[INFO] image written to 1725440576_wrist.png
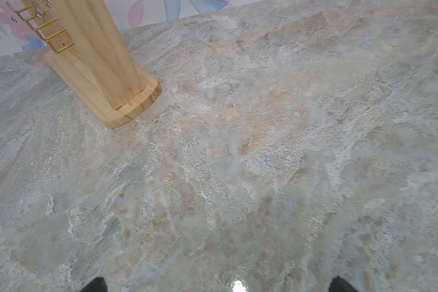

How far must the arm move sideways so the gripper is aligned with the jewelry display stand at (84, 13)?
13.6 centimetres left
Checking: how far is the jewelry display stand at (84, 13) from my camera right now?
~22.7 centimetres
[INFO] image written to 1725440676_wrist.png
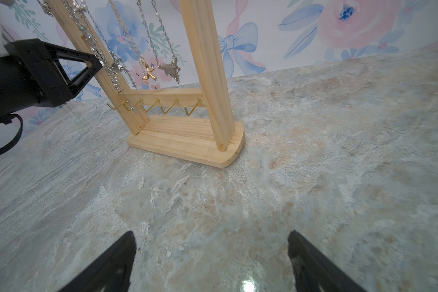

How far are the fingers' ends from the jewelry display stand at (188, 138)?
~22.1 centimetres
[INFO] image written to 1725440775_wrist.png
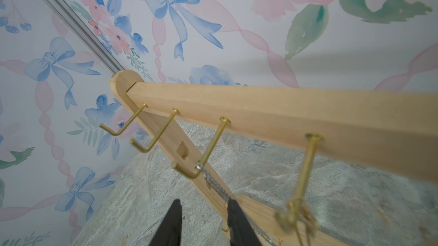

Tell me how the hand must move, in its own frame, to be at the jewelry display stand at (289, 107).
3.1 centimetres right, 6.1 centimetres up, 0.4 centimetres back
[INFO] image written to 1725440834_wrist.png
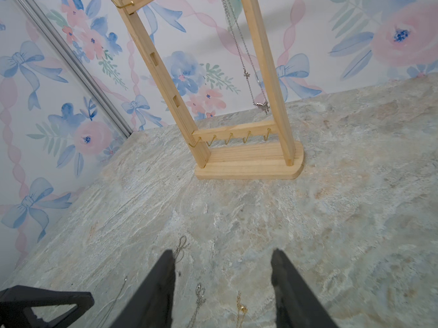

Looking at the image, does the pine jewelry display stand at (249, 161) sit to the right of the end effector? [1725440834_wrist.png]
yep
